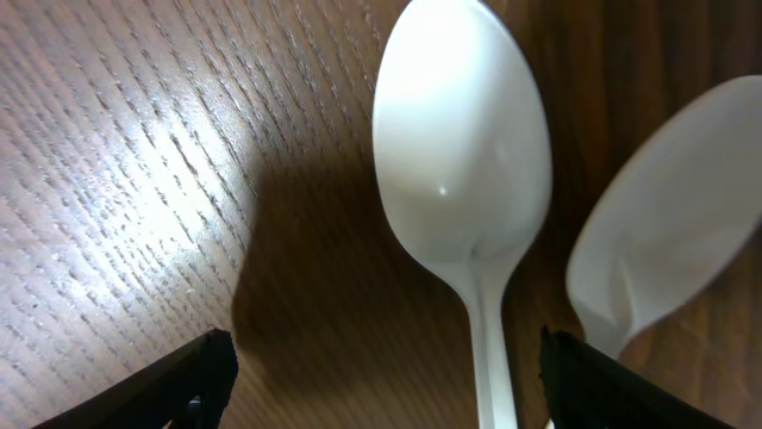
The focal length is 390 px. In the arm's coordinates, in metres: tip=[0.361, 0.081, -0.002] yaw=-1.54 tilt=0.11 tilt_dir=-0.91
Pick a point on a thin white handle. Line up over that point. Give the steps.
Thin white handle: pixel (491, 358)
Spot straight below the gripper: (378, 331)
Error right in the picture ≈ 0.032 m
Error up in the picture ≈ -0.010 m
Picture right, in the arm's axes = (cos(yaw), sin(yaw)) = (cos(-1.54), sin(-1.54)) = (0.031, -1.000)
Picture up, in the arm's axes = (-sin(yaw), cos(yaw)) = (1.000, 0.031)
Move = error right * picture right + error up * picture up = 0.032 * (0.031, -1.000) + (-0.010) * (1.000, 0.031) = (-0.009, -0.032) m
Goal = tip + move = (0.361, 0.081) + (-0.009, -0.032) = (0.352, 0.049) m
Distance to move = sqrt((-0.009)^2 + (-0.032)^2) = 0.033 m
Lined up before the move (within 0.02 m)? 0.033 >= 0.02, so no
